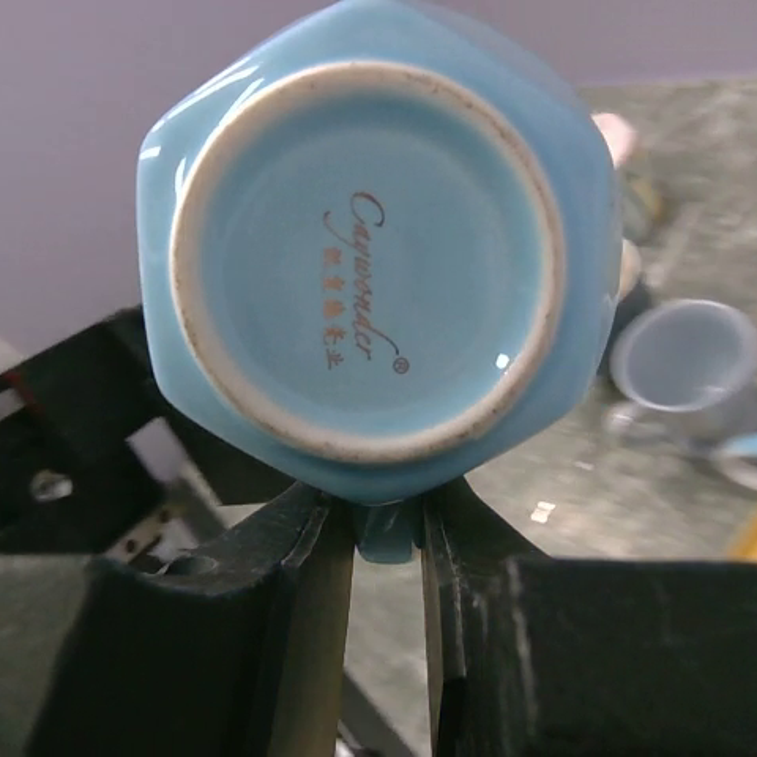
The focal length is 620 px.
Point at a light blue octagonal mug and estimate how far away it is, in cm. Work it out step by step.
Location: (379, 216)
Endpoints: (155, 368), (596, 130)
Apparent span = sqrt((596 - 155)^2 + (368 - 130)^2) = 501 px
Real span ≈ 6.1 cm
Distance from the camera = focal length * real span / apparent span = 620 * 6.1 / 501 = 7.5 cm
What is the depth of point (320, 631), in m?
0.083
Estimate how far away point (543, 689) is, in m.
0.030
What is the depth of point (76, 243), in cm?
71.4
